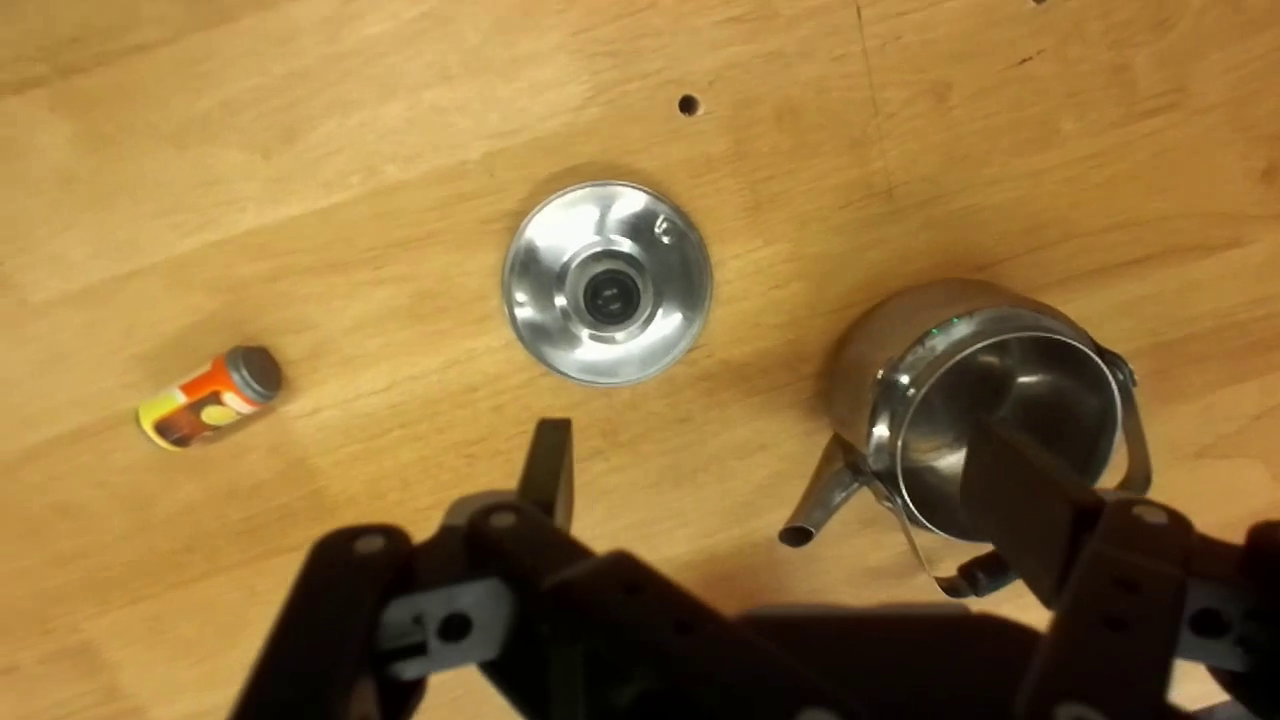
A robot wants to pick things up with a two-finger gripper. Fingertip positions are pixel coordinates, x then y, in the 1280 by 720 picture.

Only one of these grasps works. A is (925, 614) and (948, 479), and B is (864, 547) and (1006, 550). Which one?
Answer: B

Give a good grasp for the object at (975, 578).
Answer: [[887, 582], [1001, 525]]

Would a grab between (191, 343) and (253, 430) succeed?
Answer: Yes

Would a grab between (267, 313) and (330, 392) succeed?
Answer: No

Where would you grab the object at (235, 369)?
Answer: [[186, 345], [255, 431]]

